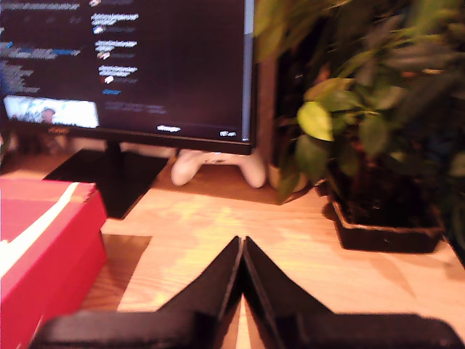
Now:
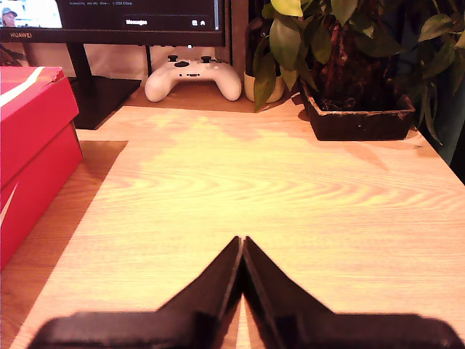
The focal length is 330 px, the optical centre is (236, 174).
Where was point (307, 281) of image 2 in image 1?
out of view
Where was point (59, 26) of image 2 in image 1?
[95, 125]
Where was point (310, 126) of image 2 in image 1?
[334, 229]
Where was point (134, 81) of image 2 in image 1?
[162, 159]
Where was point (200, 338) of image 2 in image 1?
on the gripper
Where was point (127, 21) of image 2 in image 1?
[160, 127]
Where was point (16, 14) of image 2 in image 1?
[54, 112]
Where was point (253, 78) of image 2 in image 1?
[278, 170]
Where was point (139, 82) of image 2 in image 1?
[167, 160]
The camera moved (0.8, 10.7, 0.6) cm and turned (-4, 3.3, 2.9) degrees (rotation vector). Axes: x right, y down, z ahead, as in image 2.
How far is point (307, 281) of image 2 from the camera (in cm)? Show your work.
Match in image 1: out of view, so can't triangulate
Depth ~ 26.6 cm
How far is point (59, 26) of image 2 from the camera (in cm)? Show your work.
Match in image 1: (95, 125)
Lens distortion: small
Without the rotation = (95, 125) rotated by (4, -3.3, -2.9) degrees = (67, 108)
Parallax in y = 108 - 26 = 82 px
Pixels from centre = 108 - 174 = -66 px
Depth = (focal length * move down - pixels from centre * move ahead) / parallax = (330 * 10.7 - (-66) * 0.6) / 82 = (3531 - (-39.6)) / 82 = 3570.6 / 82 = 43.5 cm
